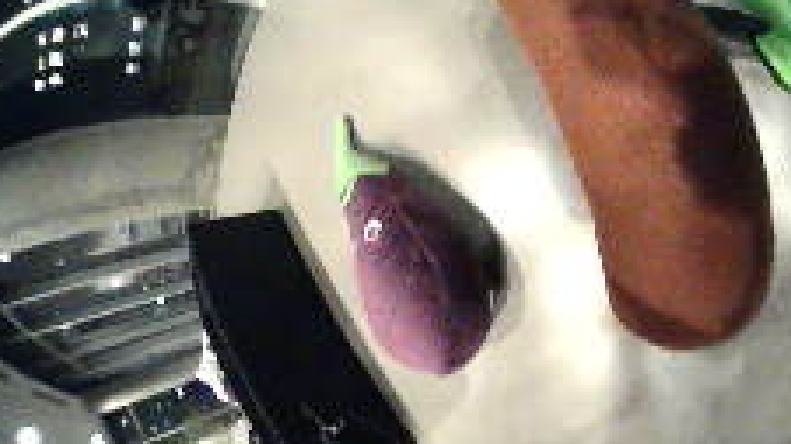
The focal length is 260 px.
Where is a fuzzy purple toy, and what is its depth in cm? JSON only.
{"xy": [425, 260], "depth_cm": 14.0}
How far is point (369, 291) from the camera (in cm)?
15.7
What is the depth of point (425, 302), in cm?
13.5
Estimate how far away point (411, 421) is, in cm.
27.8
